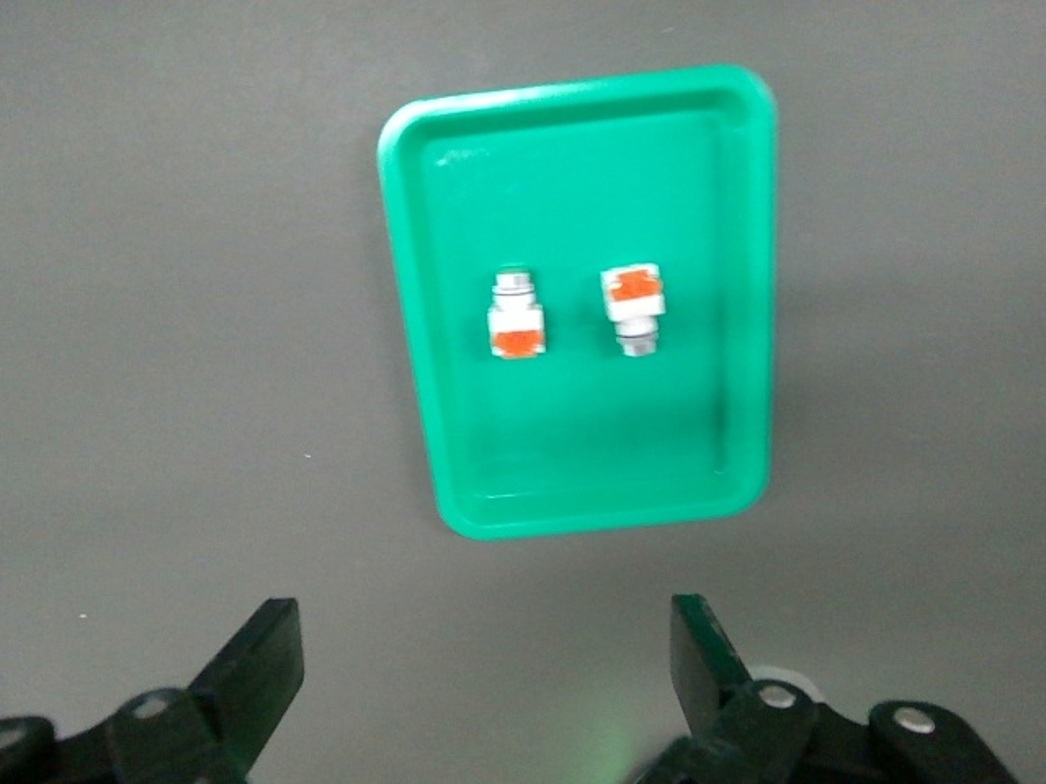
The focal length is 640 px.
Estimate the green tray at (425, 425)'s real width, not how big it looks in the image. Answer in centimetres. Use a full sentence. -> Measured across, the green tray at (425, 425) comes to 26.5 cm.
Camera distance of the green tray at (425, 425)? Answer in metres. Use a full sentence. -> The depth of the green tray at (425, 425) is 0.483 m.
